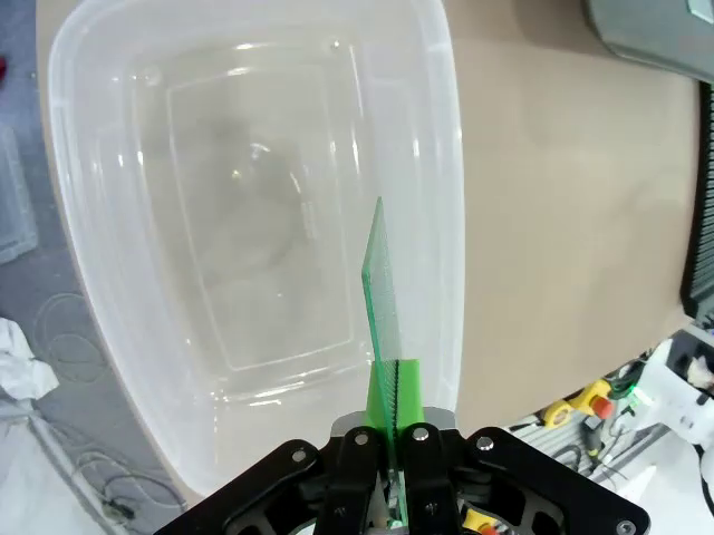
Input: Let me know the depth of pixel (x=665, y=195). Report lengths in centimeters. A rough figure will do.
Output: 45 centimeters.
Input: So how far away from us is pixel (x=534, y=33) in this picture, in centimeters? A rough figure will do.
Output: 31 centimeters.
Input: Could you check if pixel (x=663, y=457) is closer to the camera than 100 centimeters?
Output: No.
Input: What's the depth to pixel (x=108, y=173), in centimeters? A rough figure will do.
Output: 25 centimeters.
Input: In this picture, how far from the camera is pixel (x=452, y=167), in centimeters? A rough figure will do.
Output: 22 centimeters.
